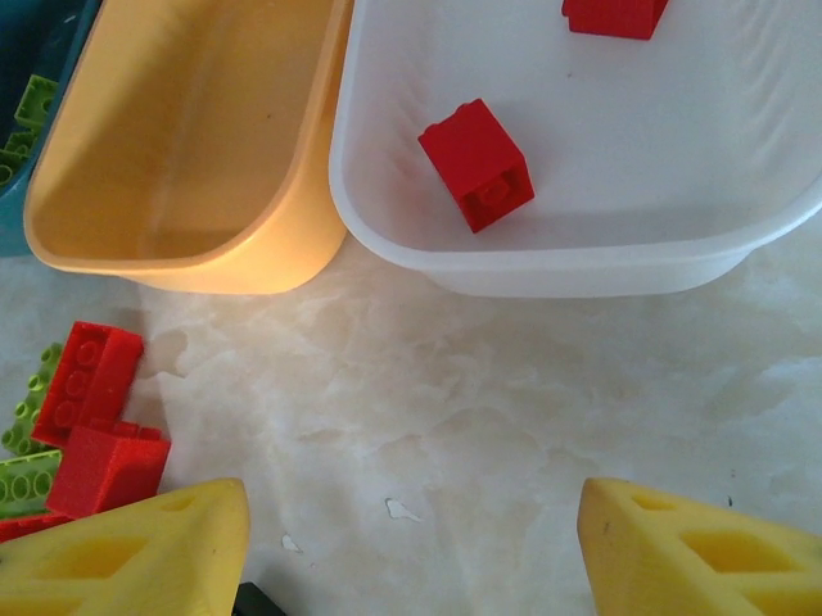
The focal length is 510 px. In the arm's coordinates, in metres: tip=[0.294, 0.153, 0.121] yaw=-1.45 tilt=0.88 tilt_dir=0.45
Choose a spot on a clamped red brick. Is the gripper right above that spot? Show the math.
Clamped red brick: pixel (95, 371)
Going straight down, the gripper lands at: (518, 504)
Gap right in the picture ~ -0.204 m
Gap up in the picture ~ 0.063 m
Picture right, in the arm's axes = (cos(yaw), sin(yaw)) = (cos(-1.45), sin(-1.45)) = (0.121, -0.993)
Picture up, in the arm's axes = (-sin(yaw), cos(yaw)) = (0.993, 0.121)
Move = gap right * picture right + gap up * picture up = -0.204 * (0.121, -0.993) + 0.063 * (0.993, 0.121) = (0.038, 0.210) m
Target = tip + move = (0.294, 0.153) + (0.038, 0.210) = (0.332, 0.363) m
Distance to move = sqrt(0.038**2 + 0.210**2) = 0.213 m
Lined up (within 0.02 m)? 0.213 >= 0.02, so no
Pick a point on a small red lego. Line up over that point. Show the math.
Small red lego: pixel (480, 166)
Going straight down, the gripper lands at: (518, 504)
Gap right in the picture ~ 0.001 m
Gap up in the picture ~ 0.128 m
Picture right, in the arm's axes = (cos(yaw), sin(yaw)) = (cos(-1.45), sin(-1.45)) = (0.121, -0.993)
Picture up, in the arm's axes = (-sin(yaw), cos(yaw)) = (0.993, 0.121)
Move = gap right * picture right + gap up * picture up = 0.001 * (0.121, -0.993) + 0.128 * (0.993, 0.121) = (0.127, 0.014) m
Target = tip + move = (0.294, 0.153) + (0.127, 0.014) = (0.421, 0.167) m
Distance to move = sqrt(0.127**2 + 0.014**2) = 0.128 m
Lined up already (within 0.02 m)? 0.128 >= 0.02, so no
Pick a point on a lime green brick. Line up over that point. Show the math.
Lime green brick: pixel (27, 478)
Going straight down, the gripper lands at: (518, 504)
Gap right in the picture ~ -0.248 m
Gap up in the picture ~ 0.013 m
Picture right, in the arm's axes = (cos(yaw), sin(yaw)) = (cos(-1.45), sin(-1.45)) = (0.121, -0.993)
Picture up, in the arm's axes = (-sin(yaw), cos(yaw)) = (0.993, 0.121)
Move = gap right * picture right + gap up * picture up = -0.248 * (0.121, -0.993) + 0.013 * (0.993, 0.121) = (-0.017, 0.248) m
Target = tip + move = (0.294, 0.153) + (-0.017, 0.248) = (0.277, 0.401) m
Distance to move = sqrt((-0.017)**2 + 0.248**2) = 0.249 m
Lined up already (within 0.02 m)? 0.249 >= 0.02, so no
